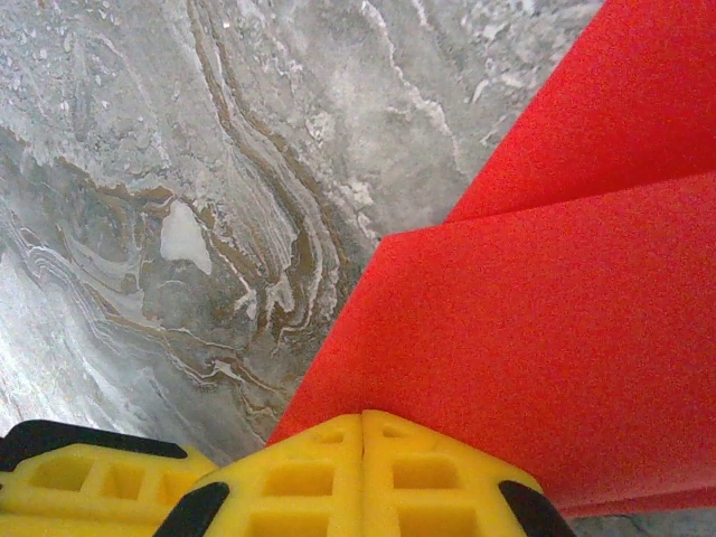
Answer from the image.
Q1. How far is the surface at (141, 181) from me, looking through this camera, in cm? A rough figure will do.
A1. Along the camera's viewing axis, the surface at (141, 181) is 12 centimetres out.

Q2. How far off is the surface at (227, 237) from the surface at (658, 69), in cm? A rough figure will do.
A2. The vector from the surface at (658, 69) to the surface at (227, 237) has a length of 9 centimetres.

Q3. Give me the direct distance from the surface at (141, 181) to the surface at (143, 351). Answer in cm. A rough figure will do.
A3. Going straight from the surface at (141, 181) to the surface at (143, 351) covers 5 centimetres.

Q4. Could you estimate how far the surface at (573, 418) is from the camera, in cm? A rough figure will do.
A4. The camera sees the surface at (573, 418) at a depth of 6 centimetres.

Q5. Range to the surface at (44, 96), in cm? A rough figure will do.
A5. The camera is separated from the surface at (44, 96) by 14 centimetres.

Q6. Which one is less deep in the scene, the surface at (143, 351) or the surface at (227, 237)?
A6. Out of the surface at (143, 351) and the surface at (227, 237), closest to the camera is the surface at (227, 237).

